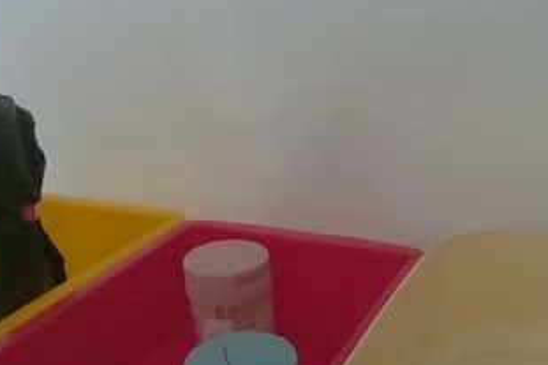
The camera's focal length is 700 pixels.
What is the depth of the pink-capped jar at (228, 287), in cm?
38.8
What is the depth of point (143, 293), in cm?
43.9
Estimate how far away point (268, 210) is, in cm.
56.2
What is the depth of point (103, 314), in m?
0.41
